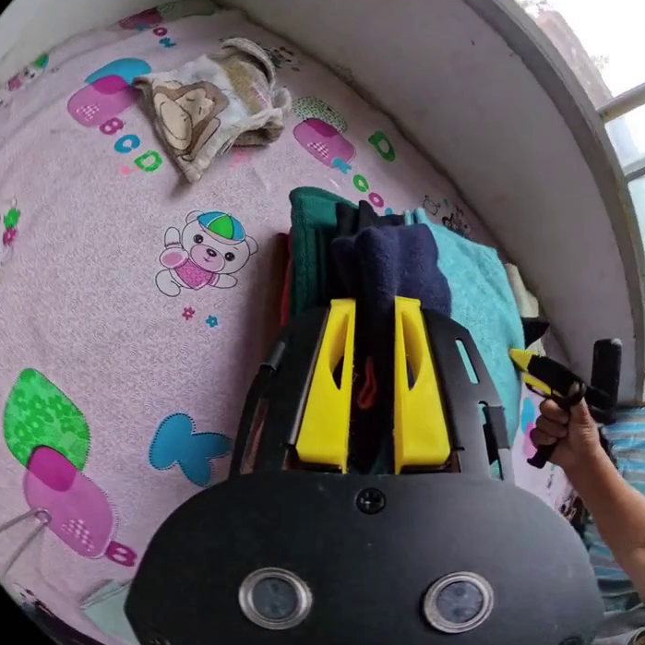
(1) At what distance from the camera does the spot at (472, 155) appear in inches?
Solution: 24.4 in
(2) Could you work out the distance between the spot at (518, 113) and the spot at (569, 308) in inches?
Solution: 37.0 in
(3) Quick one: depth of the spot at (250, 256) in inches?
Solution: 15.4 in
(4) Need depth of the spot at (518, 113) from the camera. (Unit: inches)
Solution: 16.8 in
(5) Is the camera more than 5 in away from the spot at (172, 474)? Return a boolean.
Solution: true
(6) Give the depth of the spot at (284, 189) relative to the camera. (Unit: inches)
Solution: 17.4 in
